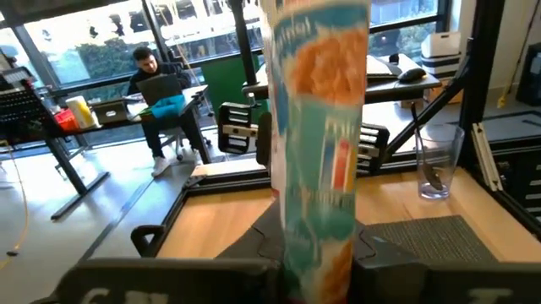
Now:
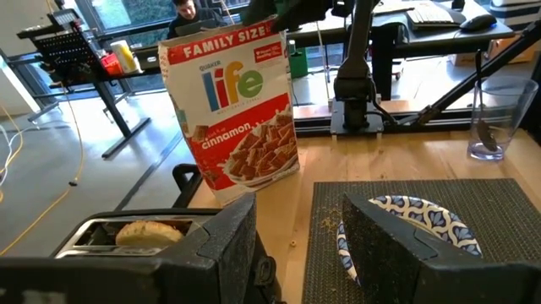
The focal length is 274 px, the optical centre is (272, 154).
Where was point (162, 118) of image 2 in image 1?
[123, 171]
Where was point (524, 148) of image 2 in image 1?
[465, 184]
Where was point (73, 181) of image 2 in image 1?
[13, 251]
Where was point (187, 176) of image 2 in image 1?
[147, 238]
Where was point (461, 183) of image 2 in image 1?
[417, 223]
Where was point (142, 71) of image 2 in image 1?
[100, 125]
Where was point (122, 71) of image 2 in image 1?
[79, 126]
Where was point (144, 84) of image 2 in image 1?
[102, 137]
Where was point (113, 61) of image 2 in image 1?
[69, 116]
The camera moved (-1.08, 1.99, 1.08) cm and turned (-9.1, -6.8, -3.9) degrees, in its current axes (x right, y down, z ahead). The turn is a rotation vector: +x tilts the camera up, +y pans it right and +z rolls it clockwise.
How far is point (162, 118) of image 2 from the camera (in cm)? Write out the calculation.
In image 1: (123, 171)
Lens distortion: small
With the camera's turn undone = (123, 171) rotated by (9.1, 6.8, 3.9) degrees = (163, 119)
Disparity in x = 163 - 162 = 1 px, too small to triangulate
Depth ≈ 324.1 cm
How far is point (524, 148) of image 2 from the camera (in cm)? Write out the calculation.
In image 1: (465, 184)
Lens distortion: small
With the camera's turn undone = (465, 184) rotated by (9.1, 6.8, 3.9) degrees = (515, 157)
Disparity in x = 515 - 524 = -9 px, too small to triangulate
Depth ≈ 55.2 cm
